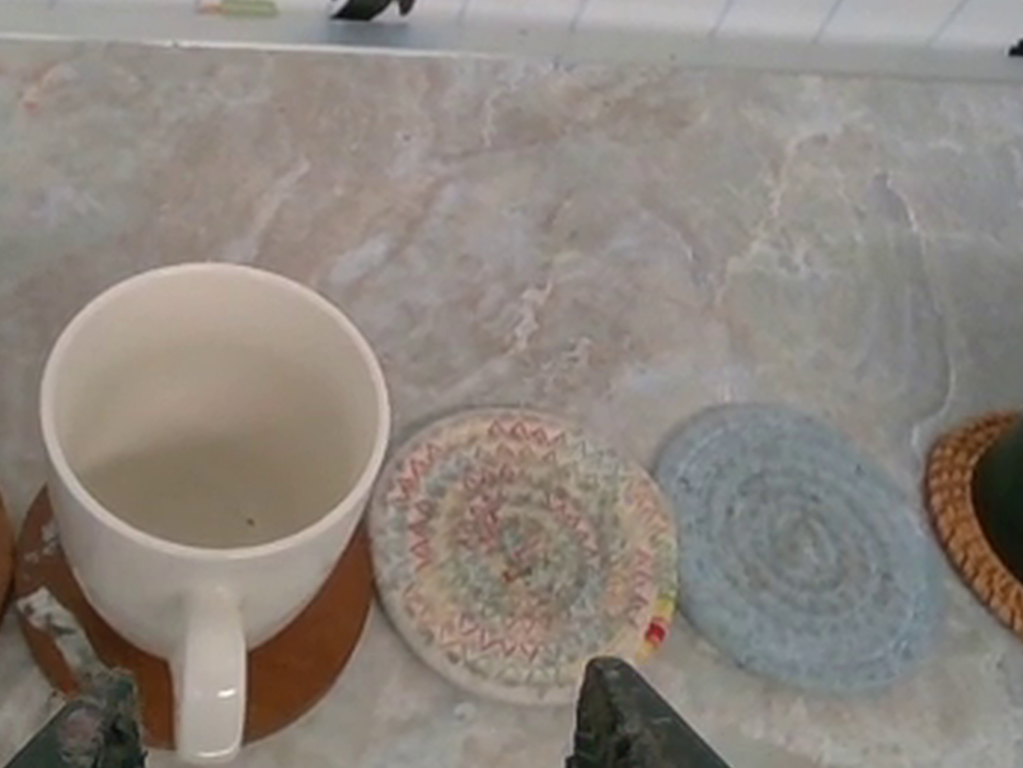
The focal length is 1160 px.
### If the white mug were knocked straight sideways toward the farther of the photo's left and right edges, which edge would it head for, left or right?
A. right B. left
A. right

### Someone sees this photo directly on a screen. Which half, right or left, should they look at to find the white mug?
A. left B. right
A. left

